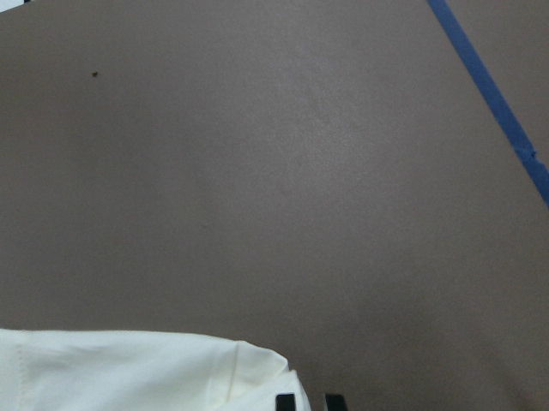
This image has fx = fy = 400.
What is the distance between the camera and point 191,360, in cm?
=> 19.6 cm
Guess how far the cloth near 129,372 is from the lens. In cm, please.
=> 19.8 cm
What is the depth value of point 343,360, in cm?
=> 19.0 cm
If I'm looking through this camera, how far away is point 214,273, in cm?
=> 20.8 cm
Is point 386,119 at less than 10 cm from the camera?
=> No
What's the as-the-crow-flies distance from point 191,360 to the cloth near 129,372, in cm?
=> 3.2 cm
